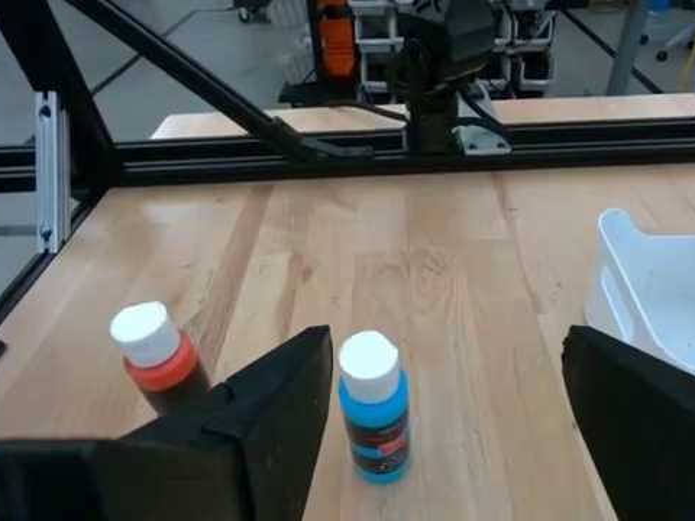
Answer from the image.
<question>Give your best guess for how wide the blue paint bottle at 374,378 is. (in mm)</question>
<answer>Just about 31 millimeters.</answer>
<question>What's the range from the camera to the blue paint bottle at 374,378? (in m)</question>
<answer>It's about 0.20 meters away.</answer>
